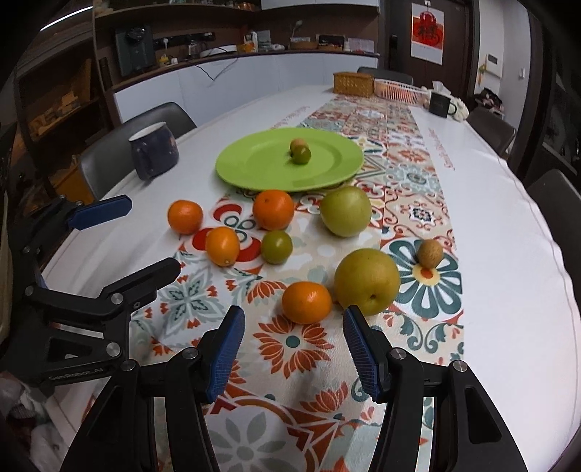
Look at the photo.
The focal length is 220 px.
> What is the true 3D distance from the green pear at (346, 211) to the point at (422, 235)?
They're about 10.2 cm apart.
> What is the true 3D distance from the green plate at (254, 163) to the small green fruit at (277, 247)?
They're about 19.1 cm apart.
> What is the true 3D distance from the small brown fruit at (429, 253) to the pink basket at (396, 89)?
They're about 87.5 cm apart.
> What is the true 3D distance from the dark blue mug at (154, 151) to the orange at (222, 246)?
They're about 27.6 cm apart.
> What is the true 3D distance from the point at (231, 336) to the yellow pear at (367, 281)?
They're about 8.9 cm apart.
